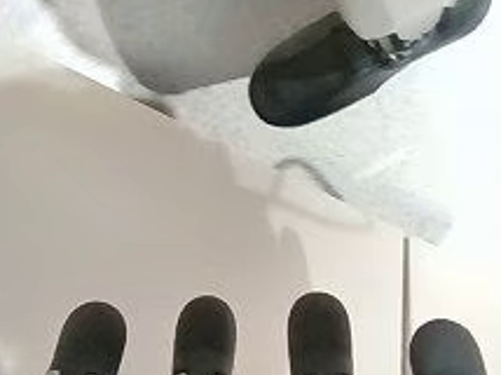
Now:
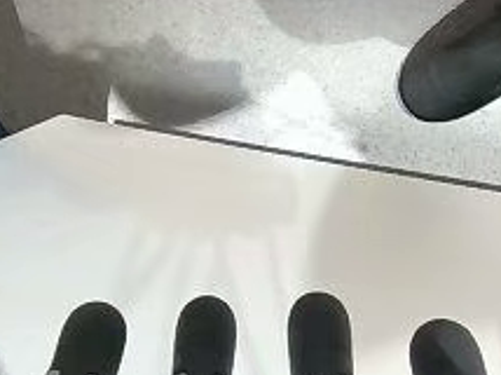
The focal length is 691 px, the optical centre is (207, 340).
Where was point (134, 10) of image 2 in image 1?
out of view
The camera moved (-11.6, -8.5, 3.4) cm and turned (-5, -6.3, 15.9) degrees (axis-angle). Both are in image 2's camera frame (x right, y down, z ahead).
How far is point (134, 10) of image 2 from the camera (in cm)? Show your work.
Match in image 1: out of view, so can't triangulate
Depth ~ 50.8 cm
